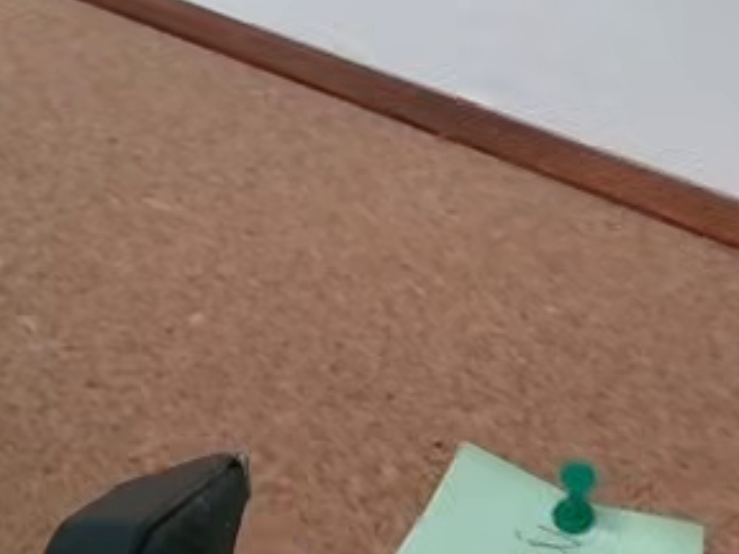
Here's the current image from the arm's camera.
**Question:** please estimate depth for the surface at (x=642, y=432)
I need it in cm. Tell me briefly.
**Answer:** The distance from the camera to the surface at (x=642, y=432) is 20.2 cm.

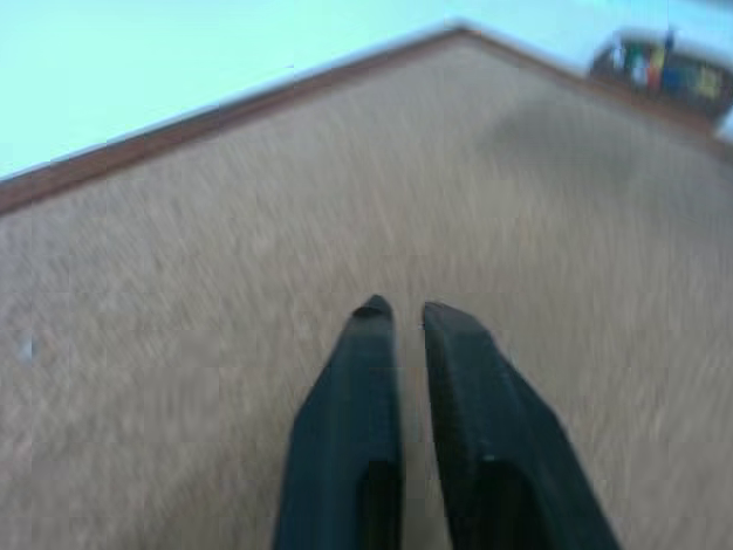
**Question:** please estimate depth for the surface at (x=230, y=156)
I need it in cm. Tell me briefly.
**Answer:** The distance from the camera to the surface at (x=230, y=156) is 19.8 cm.

